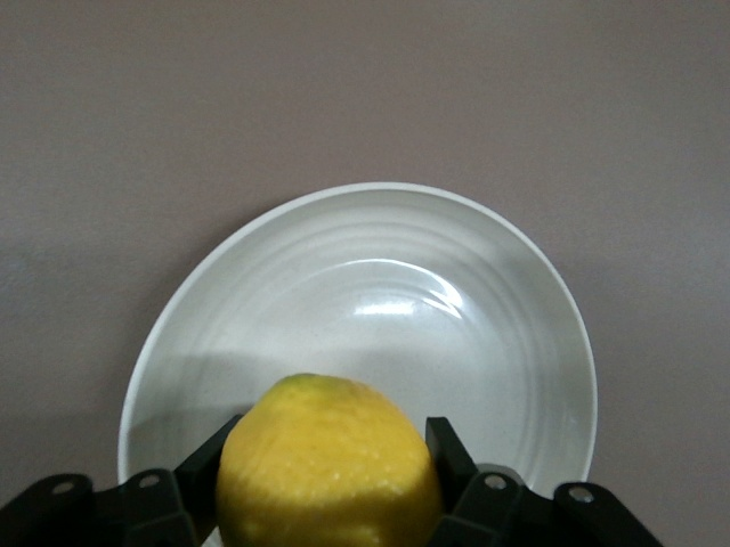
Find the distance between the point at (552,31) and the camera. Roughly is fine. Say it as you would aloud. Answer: Twenty-two centimetres
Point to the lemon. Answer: (329,465)
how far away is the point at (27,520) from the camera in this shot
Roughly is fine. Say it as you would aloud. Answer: Nine centimetres
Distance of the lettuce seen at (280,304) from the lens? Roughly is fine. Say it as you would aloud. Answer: Not in view
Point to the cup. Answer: Cup not visible
